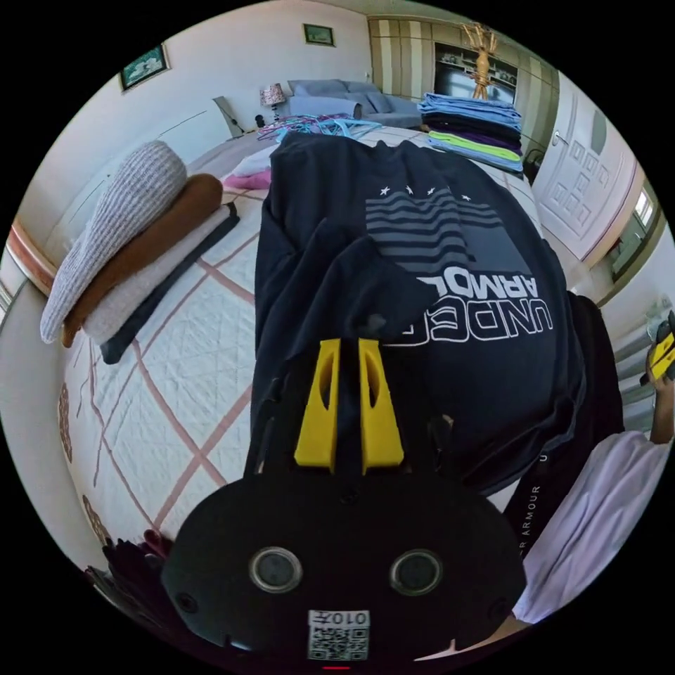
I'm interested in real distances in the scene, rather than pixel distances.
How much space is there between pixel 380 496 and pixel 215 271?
0.373 metres

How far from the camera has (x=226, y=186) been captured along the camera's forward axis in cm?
44.1

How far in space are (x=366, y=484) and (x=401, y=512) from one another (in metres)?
0.014

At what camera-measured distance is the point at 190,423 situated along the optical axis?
0.655 ft

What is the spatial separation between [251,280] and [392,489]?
30.3cm

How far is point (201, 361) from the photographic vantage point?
23.0cm

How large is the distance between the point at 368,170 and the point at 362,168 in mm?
15

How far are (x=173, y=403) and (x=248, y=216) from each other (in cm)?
38.7

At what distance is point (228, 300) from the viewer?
0.261m

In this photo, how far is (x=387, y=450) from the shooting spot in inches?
2.51

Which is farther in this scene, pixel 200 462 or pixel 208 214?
pixel 208 214

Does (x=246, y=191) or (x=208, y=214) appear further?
(x=246, y=191)

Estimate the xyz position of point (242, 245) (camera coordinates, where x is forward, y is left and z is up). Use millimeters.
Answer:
(308, 177, 179)

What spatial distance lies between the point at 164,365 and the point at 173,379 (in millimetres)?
36

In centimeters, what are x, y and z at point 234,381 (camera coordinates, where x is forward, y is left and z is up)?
(21.6, 12.7, -4.5)

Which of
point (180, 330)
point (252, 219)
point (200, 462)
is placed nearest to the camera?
point (200, 462)

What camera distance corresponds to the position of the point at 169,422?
201mm

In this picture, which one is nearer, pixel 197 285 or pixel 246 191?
pixel 197 285

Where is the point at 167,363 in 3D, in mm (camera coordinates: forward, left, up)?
(234, 264, -30)

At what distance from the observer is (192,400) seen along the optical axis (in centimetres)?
21.1

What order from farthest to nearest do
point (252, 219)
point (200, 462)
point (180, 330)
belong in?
point (252, 219) → point (180, 330) → point (200, 462)

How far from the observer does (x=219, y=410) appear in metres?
0.204

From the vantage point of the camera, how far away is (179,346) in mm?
242
